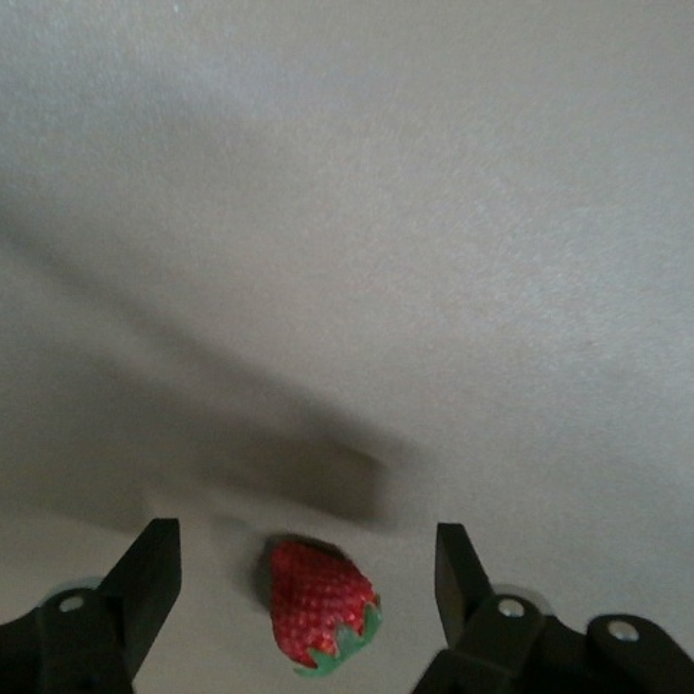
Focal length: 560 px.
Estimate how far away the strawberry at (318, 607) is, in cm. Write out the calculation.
True size: about 3.1 cm
Opposite edges: (271, 607), (379, 607)
Size in pixels = 379 - 271 = 108 px
Distance from the camera = focal length * true size / size in pixels = 560 * 3.1 / 108 = 16.1 cm
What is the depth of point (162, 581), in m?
0.141
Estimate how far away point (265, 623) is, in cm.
17.5
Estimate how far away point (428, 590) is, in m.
0.177
